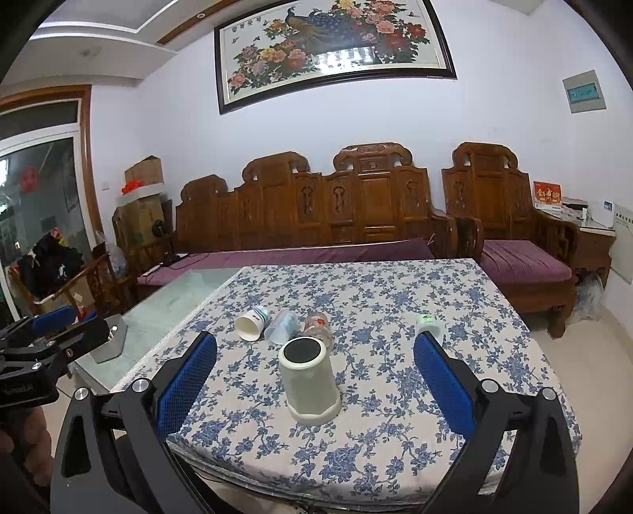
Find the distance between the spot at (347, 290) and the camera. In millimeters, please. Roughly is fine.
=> ~762 mm
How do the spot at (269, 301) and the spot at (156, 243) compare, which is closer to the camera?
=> The spot at (269, 301)
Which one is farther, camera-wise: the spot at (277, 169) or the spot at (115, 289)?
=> The spot at (277, 169)
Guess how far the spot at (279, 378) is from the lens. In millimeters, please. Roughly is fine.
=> ~448 mm
